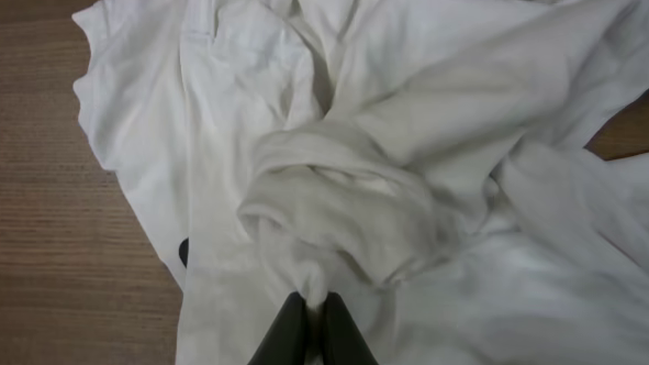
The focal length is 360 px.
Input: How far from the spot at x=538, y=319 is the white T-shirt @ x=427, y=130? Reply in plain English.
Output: That's roughly 10.8 centimetres.
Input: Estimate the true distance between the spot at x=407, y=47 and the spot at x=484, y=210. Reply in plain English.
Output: The distance is about 8.8 centimetres.
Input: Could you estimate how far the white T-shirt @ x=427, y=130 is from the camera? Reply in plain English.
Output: I'd say 16.4 centimetres.
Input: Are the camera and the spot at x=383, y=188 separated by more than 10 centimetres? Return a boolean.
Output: true
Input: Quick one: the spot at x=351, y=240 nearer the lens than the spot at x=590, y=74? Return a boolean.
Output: true
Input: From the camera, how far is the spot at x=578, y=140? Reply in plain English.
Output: Close to 18.6 centimetres.
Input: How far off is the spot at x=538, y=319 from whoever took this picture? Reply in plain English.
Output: Somewhere near 17.4 centimetres.
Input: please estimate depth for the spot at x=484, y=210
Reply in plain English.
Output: Depth: 17.2 centimetres.
